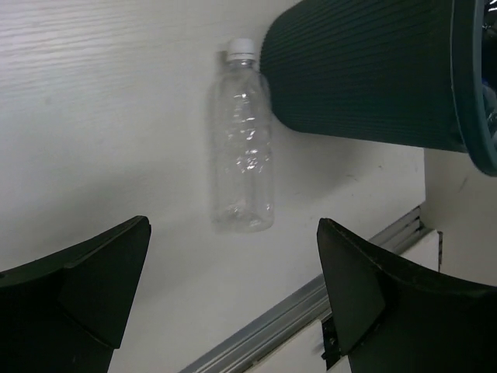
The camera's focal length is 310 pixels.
<question>Would you mind estimating how wide the bottle at pixel (244, 203) is in inches? Number only.</question>
<answer>2.7</answer>
<question>What's the camera depth reading for the bottle at pixel (244, 203) in inches? Number only.</question>
<answer>15.7</answer>
<question>real length of the bottle at pixel (244, 203) in inches? Number only.</question>
<answer>9.2</answer>
